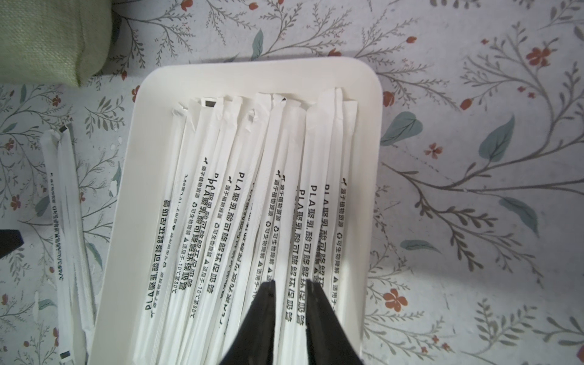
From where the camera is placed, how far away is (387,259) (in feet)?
0.49

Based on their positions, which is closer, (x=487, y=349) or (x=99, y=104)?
(x=487, y=349)

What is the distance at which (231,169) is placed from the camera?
6.87 inches

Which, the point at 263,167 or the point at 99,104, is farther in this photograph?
the point at 99,104

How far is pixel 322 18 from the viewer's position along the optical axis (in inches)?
7.12

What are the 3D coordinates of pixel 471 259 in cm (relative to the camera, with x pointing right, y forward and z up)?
(12.2, 13.6, -5.0)

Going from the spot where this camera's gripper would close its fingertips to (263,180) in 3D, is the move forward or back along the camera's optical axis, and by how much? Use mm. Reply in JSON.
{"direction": "forward", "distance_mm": 69}

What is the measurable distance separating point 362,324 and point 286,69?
17.0 centimetres

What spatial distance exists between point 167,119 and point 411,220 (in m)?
0.22

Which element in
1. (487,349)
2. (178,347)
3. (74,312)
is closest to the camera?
(487,349)

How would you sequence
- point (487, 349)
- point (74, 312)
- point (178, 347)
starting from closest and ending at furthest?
point (487, 349), point (178, 347), point (74, 312)

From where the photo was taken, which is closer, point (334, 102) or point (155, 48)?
point (334, 102)

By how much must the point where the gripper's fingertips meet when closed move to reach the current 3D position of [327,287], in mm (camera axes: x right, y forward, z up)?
(28, 56, -24)

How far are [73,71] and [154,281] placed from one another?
178mm

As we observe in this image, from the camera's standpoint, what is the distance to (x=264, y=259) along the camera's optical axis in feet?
0.54

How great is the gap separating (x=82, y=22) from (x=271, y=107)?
17.8cm

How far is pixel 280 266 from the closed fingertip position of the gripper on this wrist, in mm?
66

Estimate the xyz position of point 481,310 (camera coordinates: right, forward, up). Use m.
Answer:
(0.124, 0.132, -0.079)

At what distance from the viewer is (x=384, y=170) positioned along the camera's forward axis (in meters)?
0.15

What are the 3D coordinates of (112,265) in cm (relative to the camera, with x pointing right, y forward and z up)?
(-13.9, 16.1, -6.3)

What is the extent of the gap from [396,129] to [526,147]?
79mm

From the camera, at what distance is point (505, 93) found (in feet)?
0.46

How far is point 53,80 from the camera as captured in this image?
7.07 inches

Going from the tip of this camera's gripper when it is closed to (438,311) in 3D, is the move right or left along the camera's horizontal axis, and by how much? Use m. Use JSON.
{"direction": "right", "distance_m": 0.100}

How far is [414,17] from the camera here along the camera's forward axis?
0.16m

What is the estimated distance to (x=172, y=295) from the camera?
177 mm

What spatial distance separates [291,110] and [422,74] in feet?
0.34
